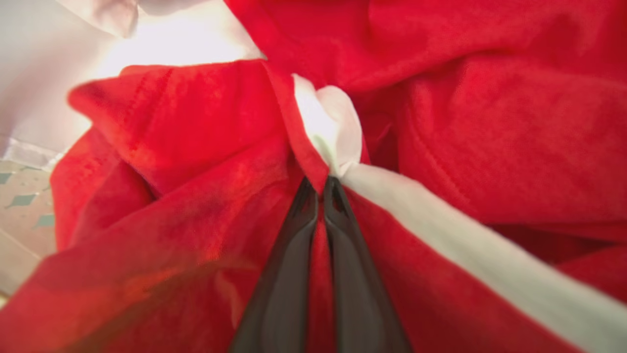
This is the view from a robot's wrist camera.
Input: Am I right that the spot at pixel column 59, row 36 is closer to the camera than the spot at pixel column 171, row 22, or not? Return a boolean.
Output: true
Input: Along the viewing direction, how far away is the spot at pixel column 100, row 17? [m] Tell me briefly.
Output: Looks like 0.101 m.
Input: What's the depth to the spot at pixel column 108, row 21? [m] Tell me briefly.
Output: Close to 0.103 m.
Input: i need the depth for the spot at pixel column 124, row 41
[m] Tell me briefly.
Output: 0.110 m from the camera.
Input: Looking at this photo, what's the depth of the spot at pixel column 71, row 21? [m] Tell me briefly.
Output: Roughly 0.094 m from the viewpoint.
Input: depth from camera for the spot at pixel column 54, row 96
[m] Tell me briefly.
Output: Estimated at 0.098 m.
